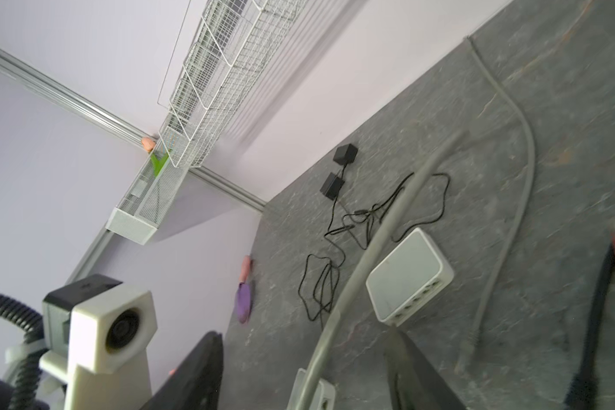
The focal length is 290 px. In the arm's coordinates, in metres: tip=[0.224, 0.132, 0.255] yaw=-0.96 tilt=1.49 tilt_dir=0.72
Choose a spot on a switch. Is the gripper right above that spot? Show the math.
Switch: pixel (410, 276)
Spot straight below the gripper: below the picture
Gap right in the picture ≈ -0.077 m
Gap up in the picture ≈ 0.176 m
Picture right, in the arm's axes = (cos(yaw), sin(yaw)) = (cos(-0.96), sin(-0.96)) = (0.574, -0.819)
Picture up, in the arm's axes = (-sin(yaw), cos(yaw)) = (0.819, 0.574)
Move = gap right × picture right + gap up × picture up = -0.077 × (0.574, -0.819) + 0.176 × (0.819, 0.574) = (0.100, 0.164) m
Goal = tip + move = (0.224, 0.132) + (0.100, 0.164) = (0.324, 0.296) m
Length of the move = √(0.100² + 0.164²) = 0.192 m
Lined up (within 0.02 m)? 0.192 ≥ 0.02, so no
